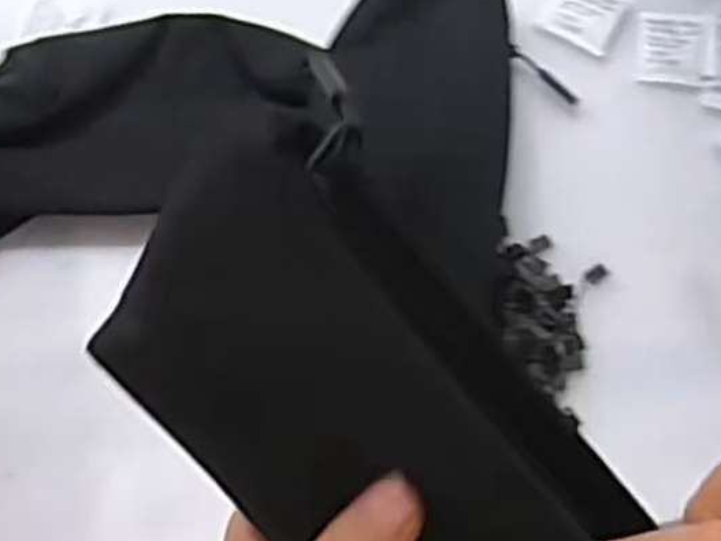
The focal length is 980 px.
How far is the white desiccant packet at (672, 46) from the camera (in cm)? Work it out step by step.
Opposite edges: (636, 50), (716, 50)
True size ≈ 4.0 cm
Apparent size = 716 − 636 = 80 px
Distance from the camera = focal length × true size / apparent size = 980 × 4.0 / 80 = 49.0 cm
